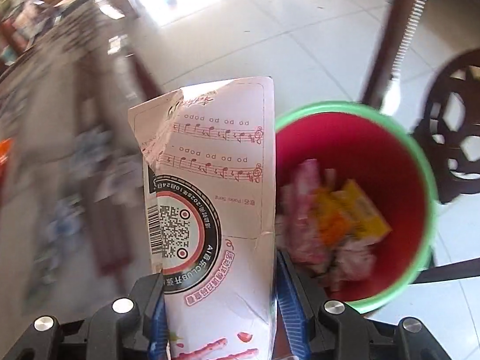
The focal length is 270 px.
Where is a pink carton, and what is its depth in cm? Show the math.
Position in the image: (205, 138)
Edges: (154, 270), (274, 252)
Size in pixels = √((274 − 154)² + (270 − 252)²) = 121 px
Physical size ≈ 4.8 cm
Distance from the camera = focal length × physical size ÷ size in pixels = 270 × 4.8 ÷ 121 = 10.7 cm
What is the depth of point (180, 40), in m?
1.489
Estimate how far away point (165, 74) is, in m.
1.390
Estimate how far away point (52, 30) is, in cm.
48.1
